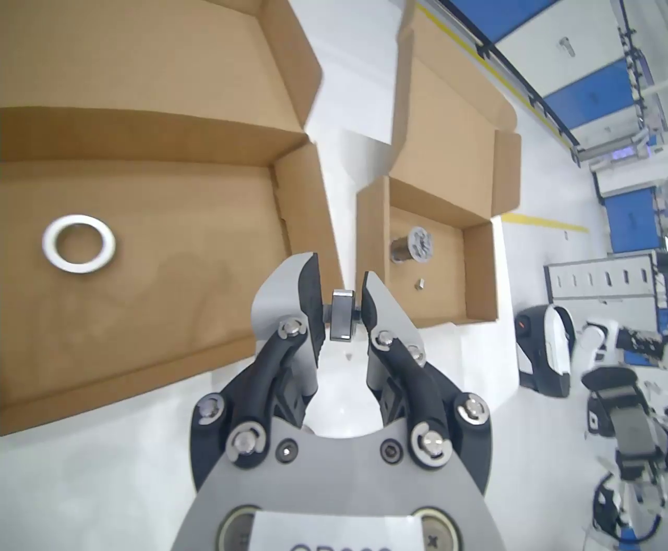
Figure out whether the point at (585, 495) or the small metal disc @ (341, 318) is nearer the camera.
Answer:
The nearer one is the small metal disc @ (341, 318).
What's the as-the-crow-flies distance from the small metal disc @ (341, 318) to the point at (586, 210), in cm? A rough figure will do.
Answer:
It's about 620 centimetres.
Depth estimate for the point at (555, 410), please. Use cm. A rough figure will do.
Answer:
Roughly 251 centimetres from the viewpoint.
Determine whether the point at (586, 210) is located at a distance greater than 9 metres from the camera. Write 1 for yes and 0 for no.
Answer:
0
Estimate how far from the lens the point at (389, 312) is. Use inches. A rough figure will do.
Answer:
Looks like 4 inches.
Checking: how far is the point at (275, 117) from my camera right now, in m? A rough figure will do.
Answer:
About 0.28 metres.
